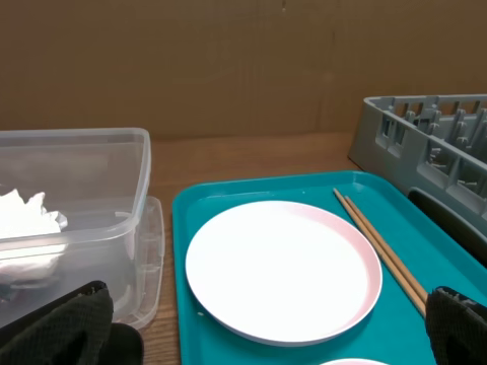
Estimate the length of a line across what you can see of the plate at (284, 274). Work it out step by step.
Actual size ≈ 18.1 cm
Opposite edges: (187, 273), (380, 273)
Size in the image = 380 - 187 = 193 px
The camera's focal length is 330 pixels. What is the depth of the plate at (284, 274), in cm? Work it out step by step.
Depth = focal length * actual size / size in the image = 330 * 18.1 / 193 = 30.9 cm
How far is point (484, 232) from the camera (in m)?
0.350
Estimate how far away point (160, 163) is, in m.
0.514
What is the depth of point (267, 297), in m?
0.298
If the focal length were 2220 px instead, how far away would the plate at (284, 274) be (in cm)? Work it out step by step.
Depth = focal length * actual size / size in the image = 2220 * 18.1 / 193 = 208.2 cm
